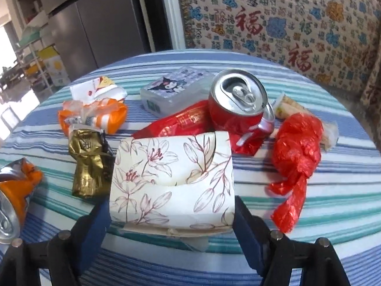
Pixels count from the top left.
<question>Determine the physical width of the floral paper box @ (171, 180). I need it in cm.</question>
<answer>I'd estimate 7.7 cm.</answer>
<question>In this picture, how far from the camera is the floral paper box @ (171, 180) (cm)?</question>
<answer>Looks like 11.2 cm.</answer>
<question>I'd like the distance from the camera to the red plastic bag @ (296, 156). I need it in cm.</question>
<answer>About 11.6 cm from the camera.</answer>
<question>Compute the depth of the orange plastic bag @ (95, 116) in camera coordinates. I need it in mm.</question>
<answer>192 mm, roughly.</answer>
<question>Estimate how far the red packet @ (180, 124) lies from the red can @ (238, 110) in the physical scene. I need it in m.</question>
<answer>About 0.055 m, straight-line.</answer>
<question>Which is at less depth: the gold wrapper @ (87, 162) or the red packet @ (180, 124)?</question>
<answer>The gold wrapper, by the look of it.</answer>
